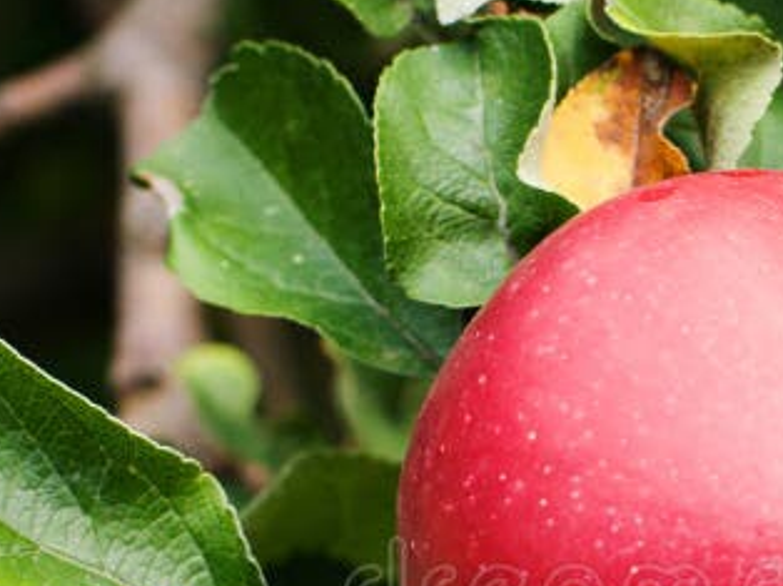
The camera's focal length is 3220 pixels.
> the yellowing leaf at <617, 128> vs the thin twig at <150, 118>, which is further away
The thin twig is more distant.
